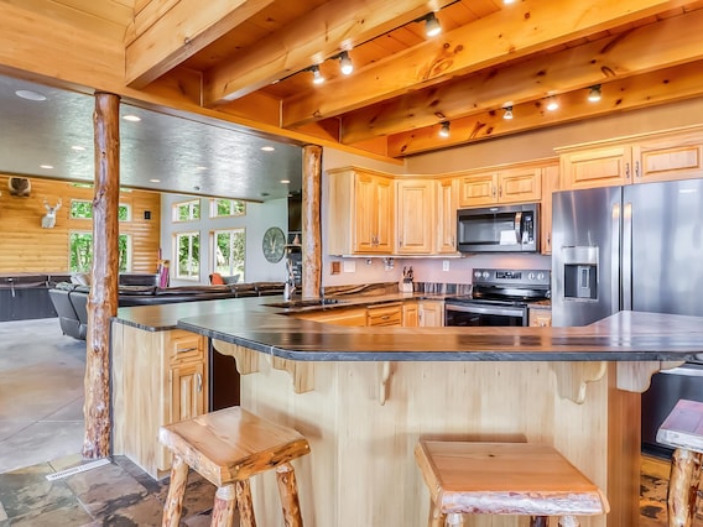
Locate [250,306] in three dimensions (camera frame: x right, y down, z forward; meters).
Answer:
(-0.74, 0.31, 3.21)

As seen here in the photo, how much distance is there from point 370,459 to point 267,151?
12.2 ft

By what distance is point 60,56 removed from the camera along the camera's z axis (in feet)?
8.22

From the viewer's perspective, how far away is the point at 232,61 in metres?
2.93

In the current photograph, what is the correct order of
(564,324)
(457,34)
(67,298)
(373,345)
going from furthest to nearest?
(67,298), (564,324), (457,34), (373,345)

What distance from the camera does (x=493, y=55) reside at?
2472mm

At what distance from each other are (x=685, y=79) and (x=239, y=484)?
388 centimetres

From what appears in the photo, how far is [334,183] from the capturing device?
4181 millimetres

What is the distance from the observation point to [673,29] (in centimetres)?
270

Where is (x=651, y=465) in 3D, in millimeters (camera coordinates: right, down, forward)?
(1792, 1211, 2738)

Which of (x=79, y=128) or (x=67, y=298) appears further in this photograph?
(x=67, y=298)

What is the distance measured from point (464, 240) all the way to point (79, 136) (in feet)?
12.4

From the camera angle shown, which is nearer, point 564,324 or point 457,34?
point 457,34

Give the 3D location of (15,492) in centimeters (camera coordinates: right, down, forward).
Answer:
(-178, 122, 229)

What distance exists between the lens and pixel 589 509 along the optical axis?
1.09 meters

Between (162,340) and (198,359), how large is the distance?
0.92 feet

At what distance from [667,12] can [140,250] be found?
12669mm

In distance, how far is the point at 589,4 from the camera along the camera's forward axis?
84.3 inches

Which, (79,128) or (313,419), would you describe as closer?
(313,419)

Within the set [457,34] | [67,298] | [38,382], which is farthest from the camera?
[67,298]

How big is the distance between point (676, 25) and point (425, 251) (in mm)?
2550

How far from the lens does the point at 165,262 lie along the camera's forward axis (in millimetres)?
11955

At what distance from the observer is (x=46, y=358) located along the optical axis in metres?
5.31
